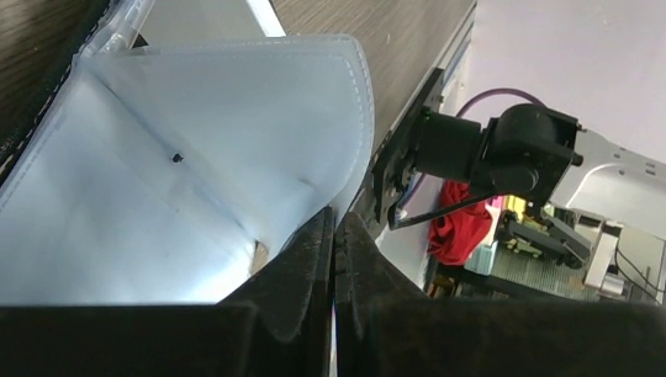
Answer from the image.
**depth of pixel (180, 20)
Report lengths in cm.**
16.7 centimeters.

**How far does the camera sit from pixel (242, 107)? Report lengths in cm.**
14.3 centimeters.

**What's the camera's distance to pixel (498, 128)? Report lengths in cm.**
48.2 centimeters.

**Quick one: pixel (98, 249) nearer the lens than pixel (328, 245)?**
No.

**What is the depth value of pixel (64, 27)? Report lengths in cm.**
12.9 centimeters.

